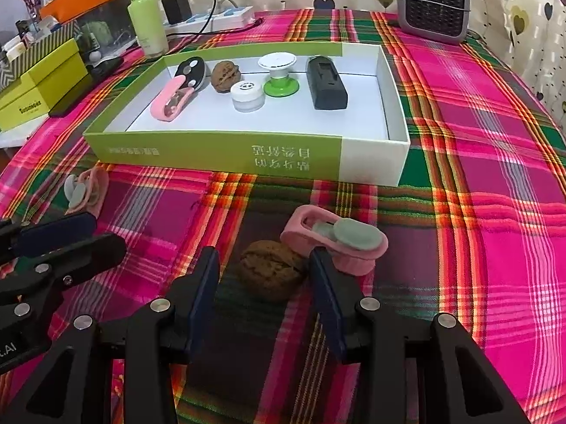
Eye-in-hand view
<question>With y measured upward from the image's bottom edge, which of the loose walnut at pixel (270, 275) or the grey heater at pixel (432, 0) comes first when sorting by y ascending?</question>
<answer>The loose walnut</answer>
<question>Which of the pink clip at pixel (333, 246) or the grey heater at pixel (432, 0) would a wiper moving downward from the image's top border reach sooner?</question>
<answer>The grey heater</answer>
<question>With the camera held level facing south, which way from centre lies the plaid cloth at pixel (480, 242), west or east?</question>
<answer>West</answer>
